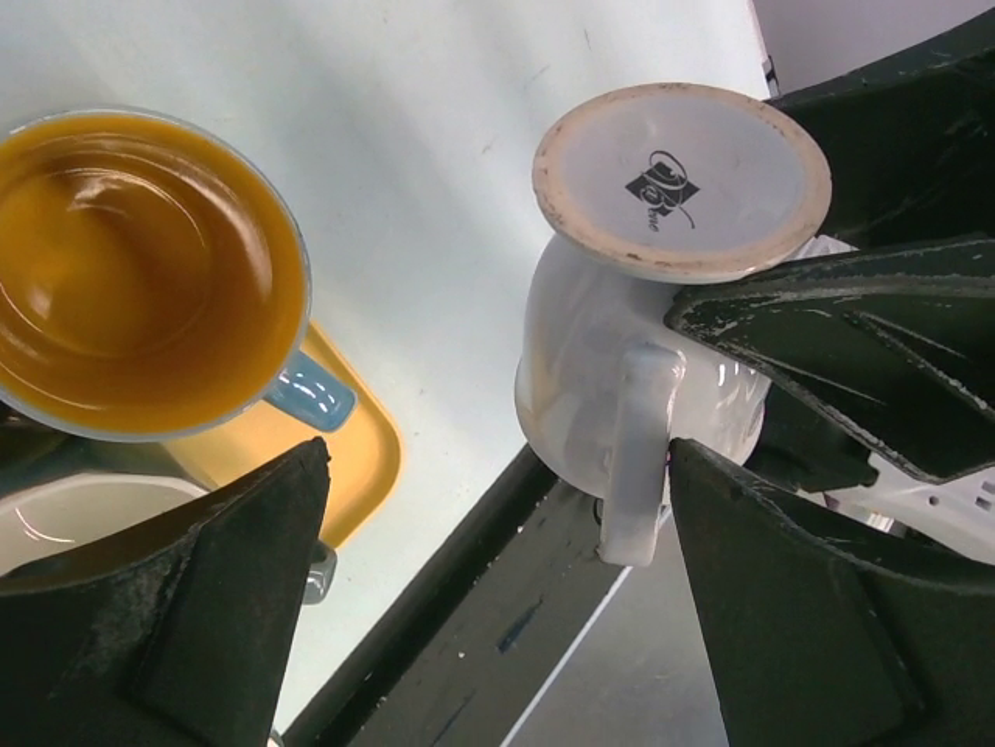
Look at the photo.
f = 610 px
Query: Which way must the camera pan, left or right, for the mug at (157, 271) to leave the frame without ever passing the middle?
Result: right
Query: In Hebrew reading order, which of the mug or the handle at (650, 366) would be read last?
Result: the mug
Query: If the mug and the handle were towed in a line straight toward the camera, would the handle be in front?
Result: yes
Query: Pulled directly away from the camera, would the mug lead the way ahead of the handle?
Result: yes
